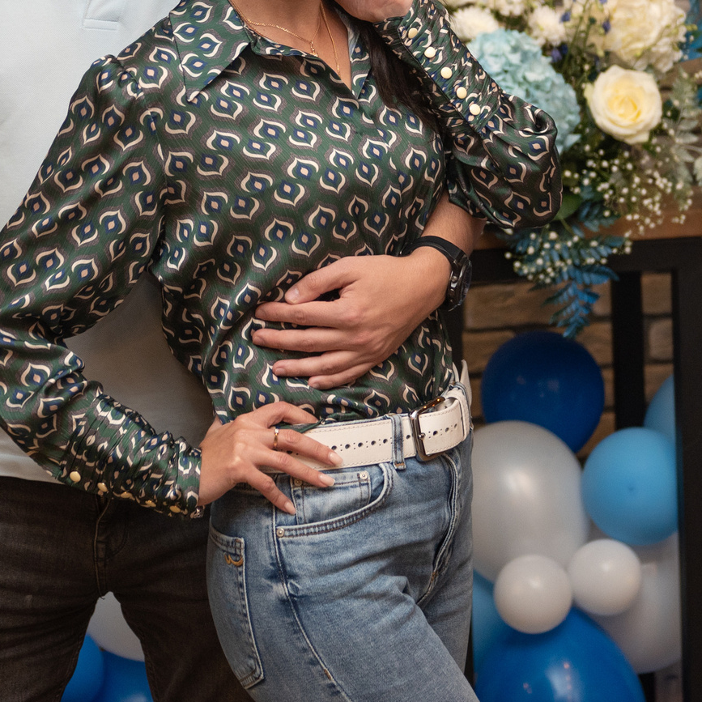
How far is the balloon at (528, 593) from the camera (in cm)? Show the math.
Endpoints: (533, 553), (533, 634)
Physical size ≈ 9.6 cm
Apparent size = 634 - 553 = 81 px
Focal length ≈ 2530 px
Distance = focal length × physical size / apparent size = 2530 × 9.6 / 81 = 299.9 cm
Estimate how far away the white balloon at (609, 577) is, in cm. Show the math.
Endpoints: (604, 538), (604, 615)
Physical size ≈ 11.1 cm
Apparent size = 615 - 538 = 77 px
Distance = focal length × physical size / apparent size = 2530 × 11.1 / 77 = 364.7 cm
